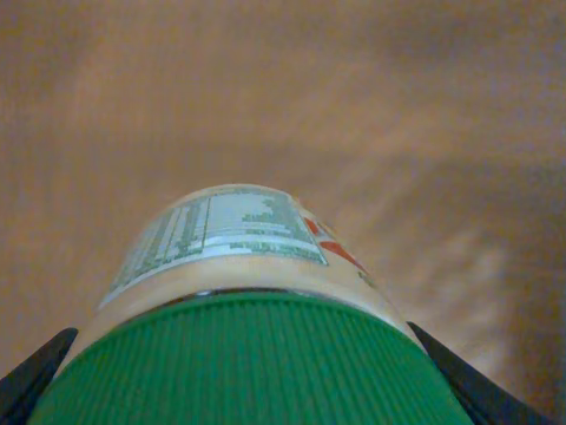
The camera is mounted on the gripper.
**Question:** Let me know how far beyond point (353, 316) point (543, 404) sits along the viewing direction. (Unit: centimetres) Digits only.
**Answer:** 23.8

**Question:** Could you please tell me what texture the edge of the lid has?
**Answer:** Fine vertical ridges

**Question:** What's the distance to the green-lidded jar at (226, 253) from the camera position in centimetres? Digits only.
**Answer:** 7.1

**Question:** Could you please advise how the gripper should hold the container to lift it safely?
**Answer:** Grip its sides firmly, without crushing it.

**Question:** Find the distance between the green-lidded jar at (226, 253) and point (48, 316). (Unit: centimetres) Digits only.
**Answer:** 28.2

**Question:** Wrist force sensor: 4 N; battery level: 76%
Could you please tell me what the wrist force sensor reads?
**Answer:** 4 N

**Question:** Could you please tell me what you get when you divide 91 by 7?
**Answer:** 13

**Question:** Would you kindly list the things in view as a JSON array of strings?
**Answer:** ["container with a green lid", "brown surface", "dark gripper fingers"]

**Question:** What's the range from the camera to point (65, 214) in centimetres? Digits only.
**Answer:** 28.4

